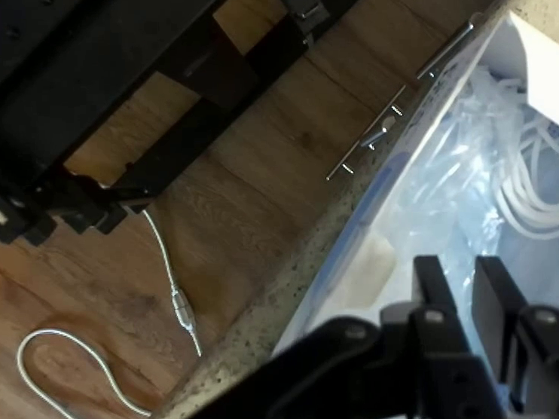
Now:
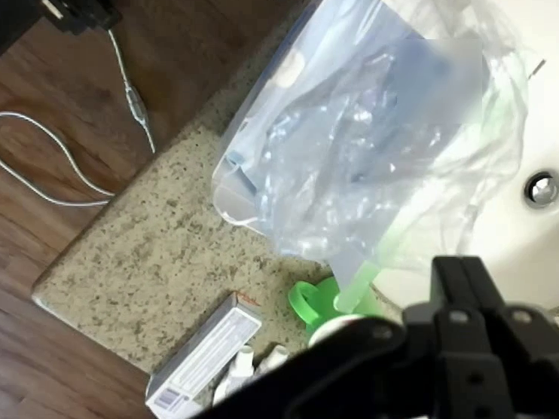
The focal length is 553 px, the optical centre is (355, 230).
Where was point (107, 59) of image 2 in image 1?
[154, 262]
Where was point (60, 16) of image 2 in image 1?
[4, 220]
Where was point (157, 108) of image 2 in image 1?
[206, 311]
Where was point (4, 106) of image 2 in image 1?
[43, 323]
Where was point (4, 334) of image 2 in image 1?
out of view
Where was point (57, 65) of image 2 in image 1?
[101, 275]
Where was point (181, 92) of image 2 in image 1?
[232, 290]
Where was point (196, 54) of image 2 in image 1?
[248, 248]
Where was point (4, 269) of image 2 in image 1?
out of view
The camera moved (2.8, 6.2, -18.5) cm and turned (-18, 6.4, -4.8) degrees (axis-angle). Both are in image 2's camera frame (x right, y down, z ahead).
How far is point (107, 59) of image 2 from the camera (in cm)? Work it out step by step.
Same point in image 1: (154, 262)
Lens distortion: small
Without the rotation = (154, 262) rotated by (18, -6.4, 4.8) degrees = (77, 61)
Disparity in x = 77 - 107 = -30 px
Pixels from centre = 77 - 355 = -278 px
Depth = (focal length * move right - pixels from centre * move ahead) / disparity = (553 * 2.8 - (-278) * (-18.5)) / (-30) = (1548.4 - 5143) / (-30) = -3594.6 / (-30) = 119.8 cm
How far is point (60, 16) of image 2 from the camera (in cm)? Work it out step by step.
Same point in image 1: (4, 220)
Lens distortion: small
Without the rotation = (4, 220) rotated by (18, -6.4, 4.8) degrees = (-109, -8)
Disparity in x = -109 - 60 = -169 px
Pixels from centre = -109 - 355 = -464 px
Depth = (focal length * move right - pixels from centre * move ahead) / disparity = (553 * 2.8 - (-464) * (-18.5)) / (-169) = (1548.4 - 8584) / (-169) = -7035.6 / (-169) = 41.6 cm
